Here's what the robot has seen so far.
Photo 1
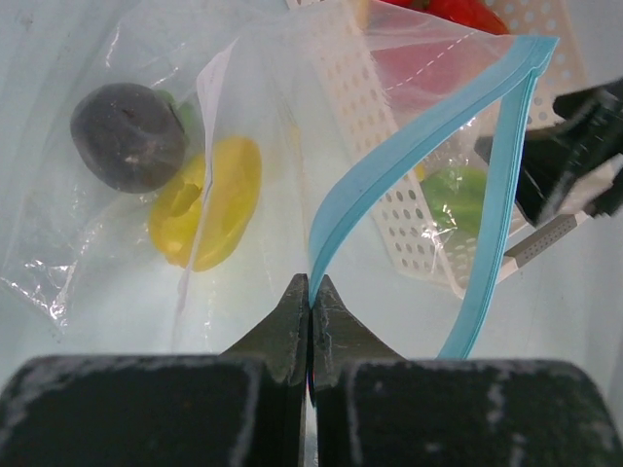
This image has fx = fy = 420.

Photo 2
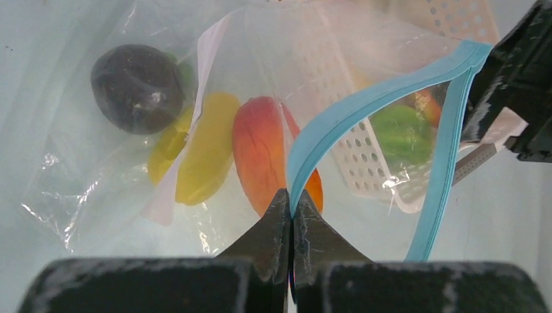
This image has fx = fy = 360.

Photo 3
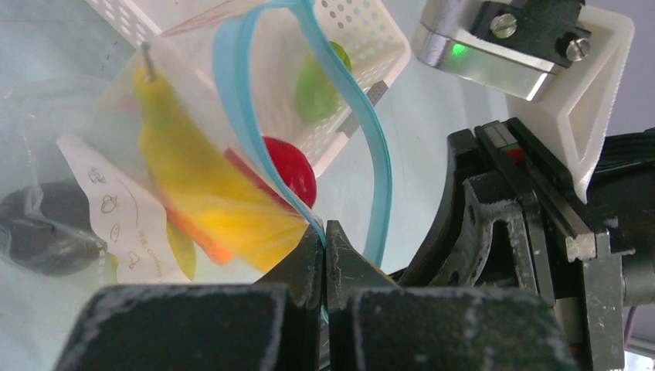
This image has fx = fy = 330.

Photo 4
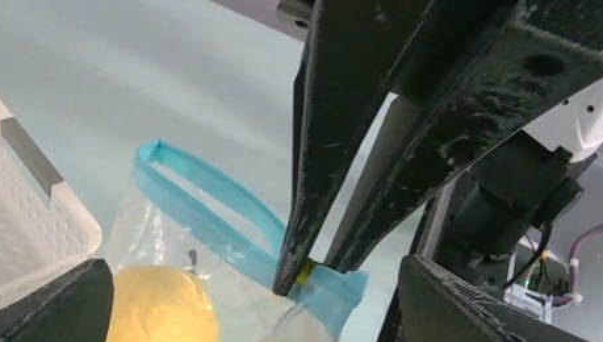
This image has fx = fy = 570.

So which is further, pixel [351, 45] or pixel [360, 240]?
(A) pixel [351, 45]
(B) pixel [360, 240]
B

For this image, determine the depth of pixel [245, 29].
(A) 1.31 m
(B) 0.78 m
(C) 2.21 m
B

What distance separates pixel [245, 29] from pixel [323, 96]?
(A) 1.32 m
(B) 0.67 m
B

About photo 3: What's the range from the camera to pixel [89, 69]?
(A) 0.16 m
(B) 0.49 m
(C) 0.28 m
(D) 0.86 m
C

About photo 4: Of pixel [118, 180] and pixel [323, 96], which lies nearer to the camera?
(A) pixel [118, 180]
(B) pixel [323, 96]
B

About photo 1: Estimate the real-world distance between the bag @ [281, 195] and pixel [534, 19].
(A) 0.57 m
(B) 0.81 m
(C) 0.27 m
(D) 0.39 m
C

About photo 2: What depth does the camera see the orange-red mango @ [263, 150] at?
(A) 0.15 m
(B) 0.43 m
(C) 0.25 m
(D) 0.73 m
C

